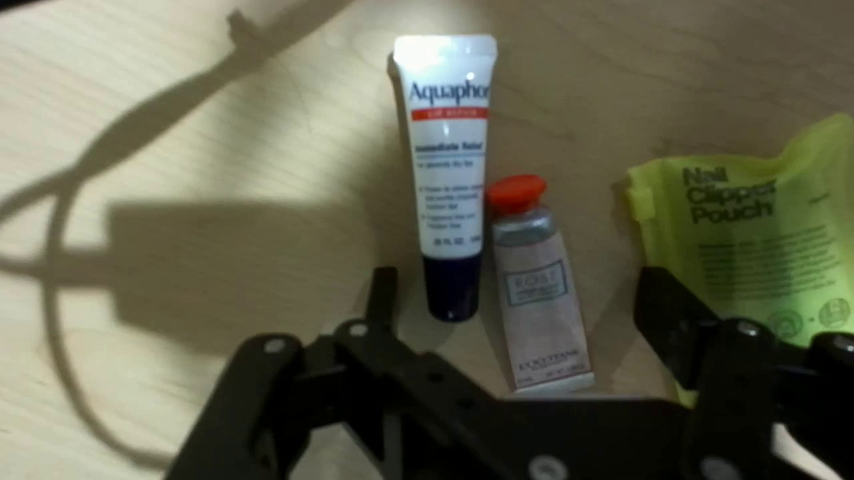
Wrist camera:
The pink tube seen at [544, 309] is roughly 2.3 centimetres across.
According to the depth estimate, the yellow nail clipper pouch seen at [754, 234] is 14.5 centimetres from the camera.
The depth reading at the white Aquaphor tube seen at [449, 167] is 13.8 centimetres.
